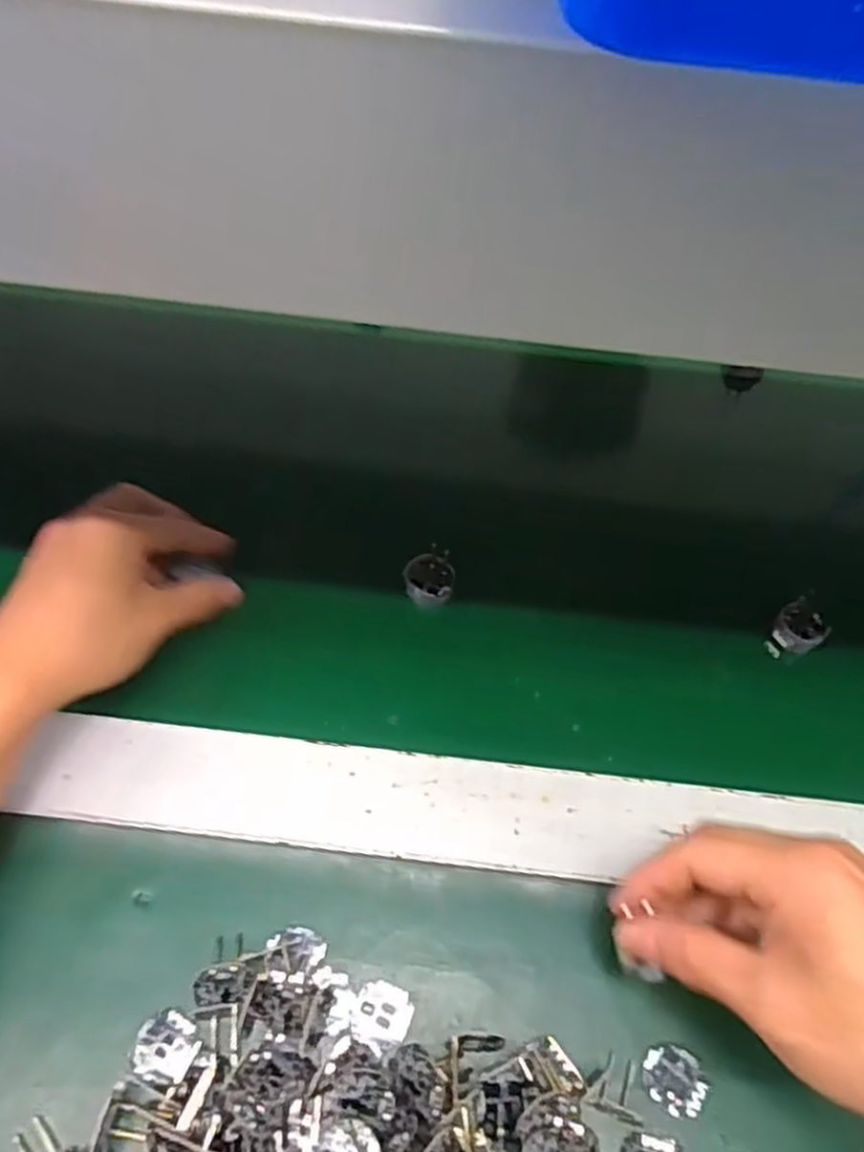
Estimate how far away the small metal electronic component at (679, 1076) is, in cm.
30.0
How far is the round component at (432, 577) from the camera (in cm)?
43.2
